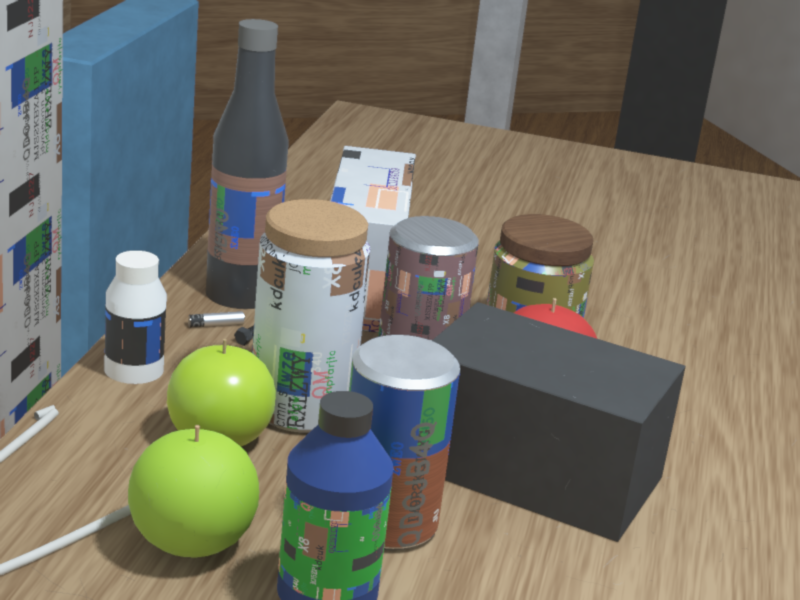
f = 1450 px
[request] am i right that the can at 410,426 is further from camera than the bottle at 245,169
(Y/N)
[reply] N
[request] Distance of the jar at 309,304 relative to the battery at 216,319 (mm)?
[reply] 198 mm
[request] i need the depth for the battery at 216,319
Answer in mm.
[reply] 1158 mm
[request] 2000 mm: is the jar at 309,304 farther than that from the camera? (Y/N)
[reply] N
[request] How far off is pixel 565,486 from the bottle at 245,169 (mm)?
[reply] 376 mm
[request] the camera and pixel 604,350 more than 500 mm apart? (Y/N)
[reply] Y
